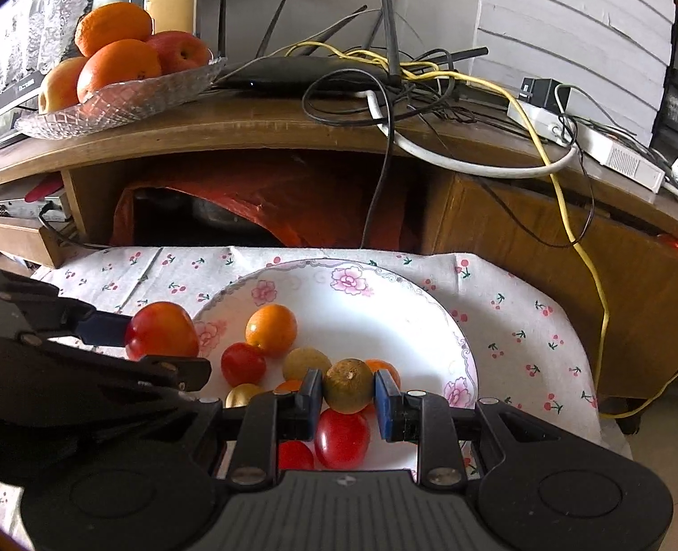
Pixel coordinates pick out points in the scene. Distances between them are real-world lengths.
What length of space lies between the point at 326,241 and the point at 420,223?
14.0cm

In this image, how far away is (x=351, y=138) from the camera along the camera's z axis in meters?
0.23

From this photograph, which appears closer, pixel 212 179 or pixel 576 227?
pixel 576 227

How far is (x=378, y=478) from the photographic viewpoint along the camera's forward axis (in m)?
0.05

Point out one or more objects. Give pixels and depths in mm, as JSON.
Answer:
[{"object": "wooden shelf", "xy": [254, 127], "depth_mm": 225}, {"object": "plate", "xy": [388, 311], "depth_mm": 236}, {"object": "nectarine", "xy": [162, 331], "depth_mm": 153}, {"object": "small brown longan", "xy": [348, 385], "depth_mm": 132}]

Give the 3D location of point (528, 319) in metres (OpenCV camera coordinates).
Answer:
(0.150, 0.033, 0.234)

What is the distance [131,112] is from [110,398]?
25.9 centimetres

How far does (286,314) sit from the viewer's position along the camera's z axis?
211 millimetres

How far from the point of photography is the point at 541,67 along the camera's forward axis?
396 millimetres

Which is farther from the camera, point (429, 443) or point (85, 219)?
point (85, 219)

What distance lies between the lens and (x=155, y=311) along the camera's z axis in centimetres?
15.8

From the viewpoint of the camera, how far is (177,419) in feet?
0.24

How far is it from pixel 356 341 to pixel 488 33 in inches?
20.39

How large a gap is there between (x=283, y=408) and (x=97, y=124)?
0.30m

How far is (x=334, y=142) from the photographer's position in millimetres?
230

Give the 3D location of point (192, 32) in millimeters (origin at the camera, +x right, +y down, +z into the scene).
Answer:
(-203, -342, 340)

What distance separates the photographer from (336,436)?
0.499 ft

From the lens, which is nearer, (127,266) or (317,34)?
(127,266)
